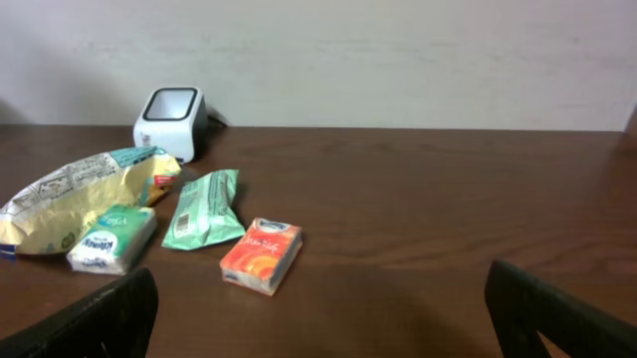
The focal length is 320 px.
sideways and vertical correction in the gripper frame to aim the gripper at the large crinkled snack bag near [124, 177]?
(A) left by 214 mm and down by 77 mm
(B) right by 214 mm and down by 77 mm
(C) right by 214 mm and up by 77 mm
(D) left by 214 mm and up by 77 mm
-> A
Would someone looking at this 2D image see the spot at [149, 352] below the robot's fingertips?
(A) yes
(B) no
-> A
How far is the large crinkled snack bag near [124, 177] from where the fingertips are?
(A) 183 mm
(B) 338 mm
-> B
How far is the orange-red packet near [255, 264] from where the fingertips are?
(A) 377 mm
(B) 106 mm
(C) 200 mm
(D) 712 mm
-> C
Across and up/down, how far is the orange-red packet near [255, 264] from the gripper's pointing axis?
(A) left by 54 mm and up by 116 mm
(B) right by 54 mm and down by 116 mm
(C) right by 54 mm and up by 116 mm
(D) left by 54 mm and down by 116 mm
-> D
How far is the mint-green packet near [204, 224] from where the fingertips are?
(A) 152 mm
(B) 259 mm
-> B
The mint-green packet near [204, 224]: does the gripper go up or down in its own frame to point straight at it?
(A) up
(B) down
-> B
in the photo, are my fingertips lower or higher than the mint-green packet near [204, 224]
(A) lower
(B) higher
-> A
